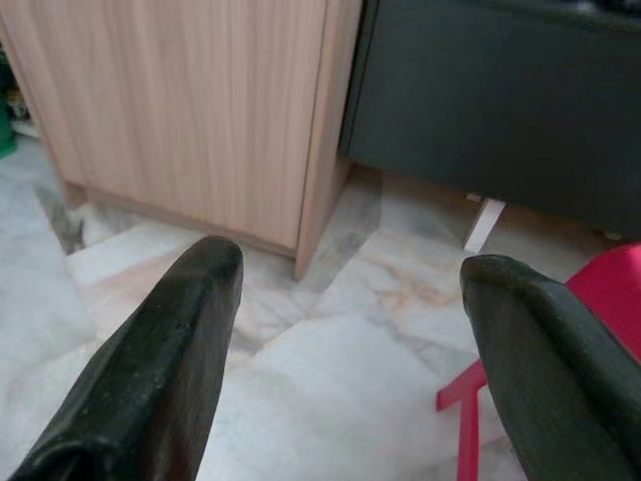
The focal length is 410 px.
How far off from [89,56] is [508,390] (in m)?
0.788

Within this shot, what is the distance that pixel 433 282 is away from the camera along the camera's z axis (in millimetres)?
925

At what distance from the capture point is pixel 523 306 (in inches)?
2.94

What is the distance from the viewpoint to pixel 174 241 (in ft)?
2.970

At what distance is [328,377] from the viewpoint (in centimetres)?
72.4

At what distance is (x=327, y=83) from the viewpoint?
590 millimetres

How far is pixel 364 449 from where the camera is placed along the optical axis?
643 millimetres

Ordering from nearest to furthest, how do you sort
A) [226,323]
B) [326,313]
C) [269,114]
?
1. [226,323]
2. [269,114]
3. [326,313]

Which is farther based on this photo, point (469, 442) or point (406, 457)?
point (406, 457)

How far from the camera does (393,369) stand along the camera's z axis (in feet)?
2.471

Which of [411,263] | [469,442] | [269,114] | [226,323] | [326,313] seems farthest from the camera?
[411,263]

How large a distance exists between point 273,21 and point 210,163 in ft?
0.924

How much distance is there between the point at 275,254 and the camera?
921 millimetres

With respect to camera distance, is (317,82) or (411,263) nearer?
(317,82)

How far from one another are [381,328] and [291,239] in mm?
251

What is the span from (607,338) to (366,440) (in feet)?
2.181

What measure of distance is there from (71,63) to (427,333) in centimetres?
81.2

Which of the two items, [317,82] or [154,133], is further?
[154,133]

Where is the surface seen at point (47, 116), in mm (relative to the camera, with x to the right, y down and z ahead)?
(-525, -238, 771)

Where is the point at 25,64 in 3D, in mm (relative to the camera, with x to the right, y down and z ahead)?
(-520, -310, 707)

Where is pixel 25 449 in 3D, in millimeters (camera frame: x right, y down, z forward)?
(-423, 297, 578)

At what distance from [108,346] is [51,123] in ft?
2.963

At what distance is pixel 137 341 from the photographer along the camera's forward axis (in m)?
0.061
